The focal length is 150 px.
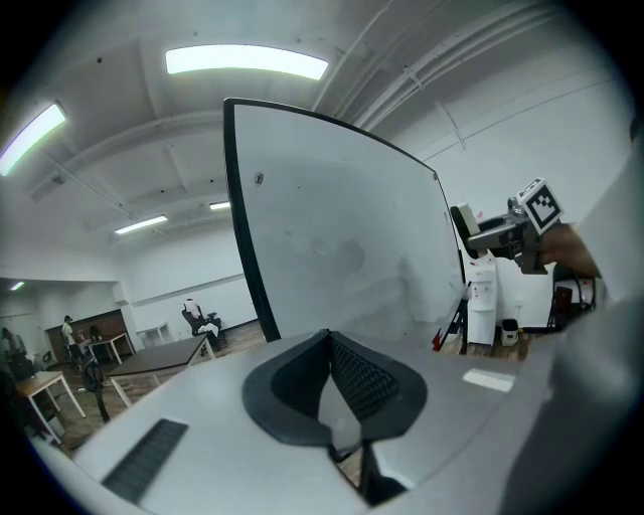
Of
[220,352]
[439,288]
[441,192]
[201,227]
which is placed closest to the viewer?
[439,288]

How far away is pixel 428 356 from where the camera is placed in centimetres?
6.5

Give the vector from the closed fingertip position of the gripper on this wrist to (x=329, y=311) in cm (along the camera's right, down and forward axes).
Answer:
(0.3, 4.4, 15.0)

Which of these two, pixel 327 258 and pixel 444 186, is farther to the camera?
pixel 444 186

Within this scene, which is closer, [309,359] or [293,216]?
[309,359]

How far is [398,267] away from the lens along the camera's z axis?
0.395 meters

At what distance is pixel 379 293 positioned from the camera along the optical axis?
0.338 meters

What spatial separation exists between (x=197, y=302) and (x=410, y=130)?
5641mm

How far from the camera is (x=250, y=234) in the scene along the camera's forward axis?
209mm

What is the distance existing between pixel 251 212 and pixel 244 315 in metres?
4.503

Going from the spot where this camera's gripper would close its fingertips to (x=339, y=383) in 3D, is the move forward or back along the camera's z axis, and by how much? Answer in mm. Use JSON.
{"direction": "back", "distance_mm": 21}

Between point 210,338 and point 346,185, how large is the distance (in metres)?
4.076

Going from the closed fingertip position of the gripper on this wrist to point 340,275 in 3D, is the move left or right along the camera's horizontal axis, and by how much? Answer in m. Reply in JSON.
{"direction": "right", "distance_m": 0.024}

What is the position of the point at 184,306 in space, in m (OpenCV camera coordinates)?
(-3.285, 1.187, 2.767)

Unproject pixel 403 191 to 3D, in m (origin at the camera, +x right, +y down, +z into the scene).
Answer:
(0.282, -0.231, 0.483)

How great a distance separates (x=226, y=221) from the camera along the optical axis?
3955mm

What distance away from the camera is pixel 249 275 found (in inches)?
7.98

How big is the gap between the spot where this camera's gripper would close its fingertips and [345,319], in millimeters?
182

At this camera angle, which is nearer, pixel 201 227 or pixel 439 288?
pixel 439 288

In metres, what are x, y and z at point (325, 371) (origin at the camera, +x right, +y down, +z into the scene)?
(0.001, 0.085, 0.096)

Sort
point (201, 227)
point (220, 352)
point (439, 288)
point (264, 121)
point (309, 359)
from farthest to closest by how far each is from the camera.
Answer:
point (201, 227)
point (220, 352)
point (439, 288)
point (264, 121)
point (309, 359)

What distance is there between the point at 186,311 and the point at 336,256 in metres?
4.250

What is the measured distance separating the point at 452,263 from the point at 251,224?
100.6 cm

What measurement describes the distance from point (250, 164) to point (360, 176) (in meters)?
0.269

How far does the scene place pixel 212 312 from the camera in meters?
3.424

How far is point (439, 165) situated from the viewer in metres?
1.385

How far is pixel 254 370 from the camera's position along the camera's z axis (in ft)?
0.193
